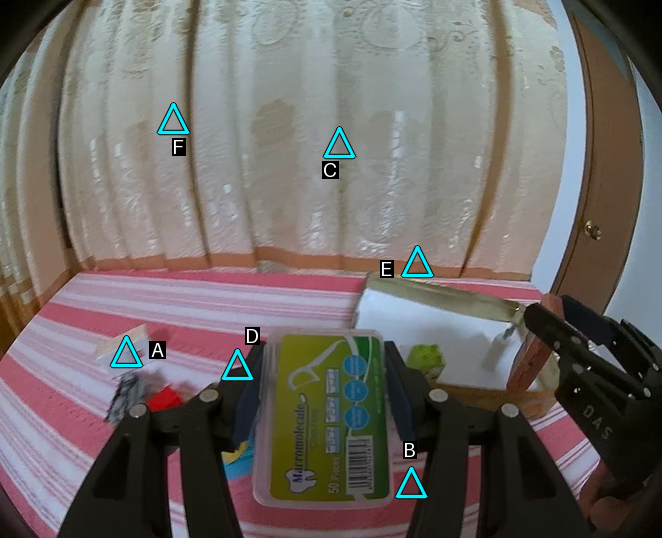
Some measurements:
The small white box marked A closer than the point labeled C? Yep
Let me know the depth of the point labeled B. 15.9 centimetres
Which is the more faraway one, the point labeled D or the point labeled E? The point labeled E
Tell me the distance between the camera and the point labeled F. 27.8 centimetres
